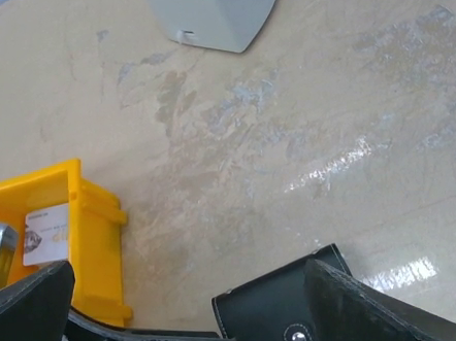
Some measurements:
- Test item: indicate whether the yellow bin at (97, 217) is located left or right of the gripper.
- Left.
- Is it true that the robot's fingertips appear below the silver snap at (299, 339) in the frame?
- No.
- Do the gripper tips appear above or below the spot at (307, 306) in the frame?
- Above.
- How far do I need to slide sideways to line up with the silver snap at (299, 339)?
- Right: 7.7 cm.
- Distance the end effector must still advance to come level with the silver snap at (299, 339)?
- 3.4 cm.
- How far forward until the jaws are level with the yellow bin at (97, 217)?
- 14.1 cm.
